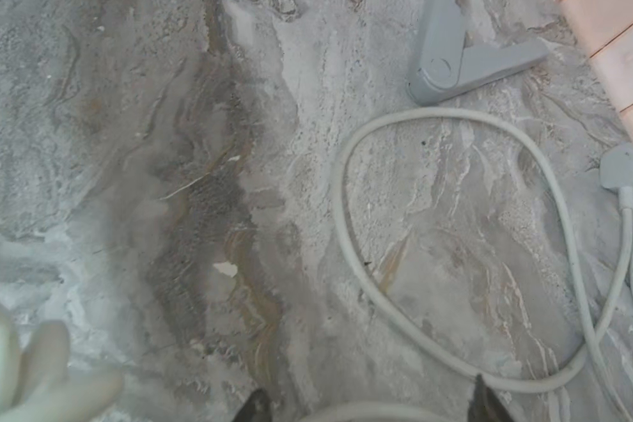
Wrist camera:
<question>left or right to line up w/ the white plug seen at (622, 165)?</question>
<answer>right</answer>
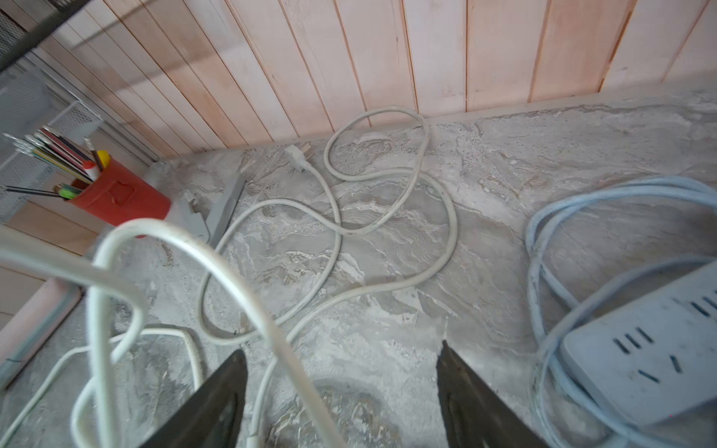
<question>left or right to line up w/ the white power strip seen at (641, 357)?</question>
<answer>right</answer>
